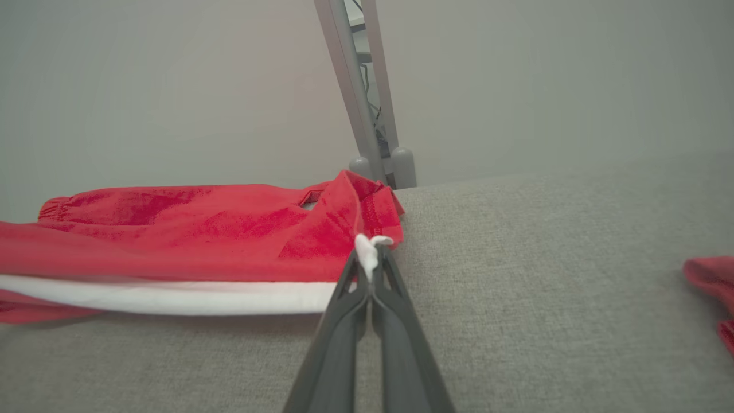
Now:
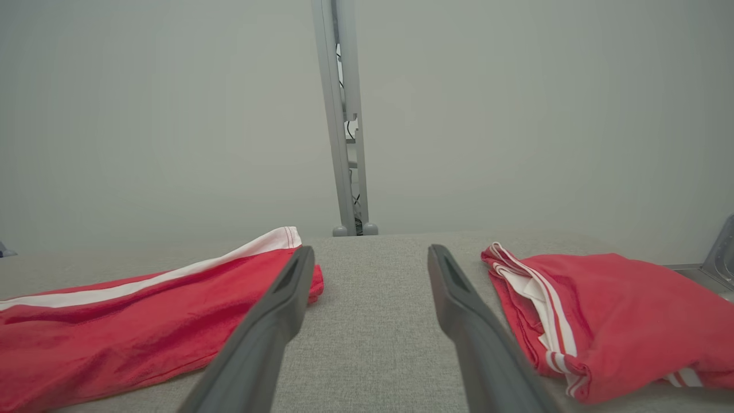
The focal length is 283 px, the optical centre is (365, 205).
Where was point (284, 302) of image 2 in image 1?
on the gripper
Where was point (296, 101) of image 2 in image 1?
out of view
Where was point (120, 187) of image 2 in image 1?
[65, 136]
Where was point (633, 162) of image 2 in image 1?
out of view
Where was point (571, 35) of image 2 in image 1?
out of view
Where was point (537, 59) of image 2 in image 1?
out of view
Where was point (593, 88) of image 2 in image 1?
out of view
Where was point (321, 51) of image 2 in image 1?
out of view
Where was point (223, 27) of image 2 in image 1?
out of view
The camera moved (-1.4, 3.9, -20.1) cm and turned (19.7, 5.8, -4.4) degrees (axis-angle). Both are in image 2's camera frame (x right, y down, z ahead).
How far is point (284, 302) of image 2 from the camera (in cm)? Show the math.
In image 1: it moves with the camera, so can't triangulate
Estimated depth: about 7.9 cm
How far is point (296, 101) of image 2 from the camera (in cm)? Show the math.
In image 1: out of view, so can't triangulate
Estimated depth: about 58.9 cm
